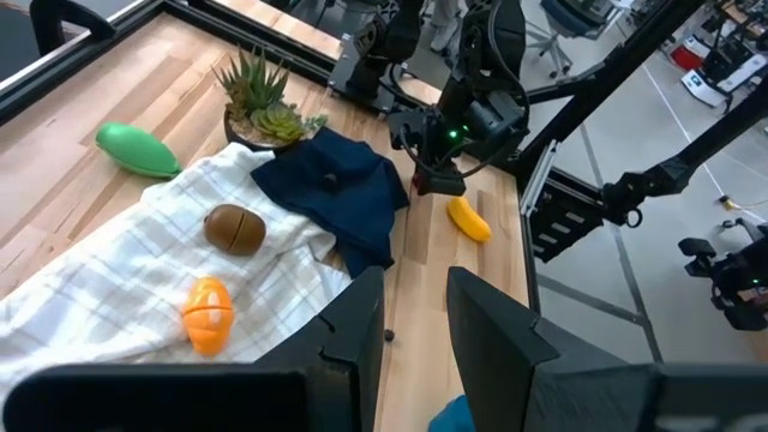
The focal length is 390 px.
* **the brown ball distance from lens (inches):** 16.7
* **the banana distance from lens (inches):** 25.2
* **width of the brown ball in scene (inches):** 2.6
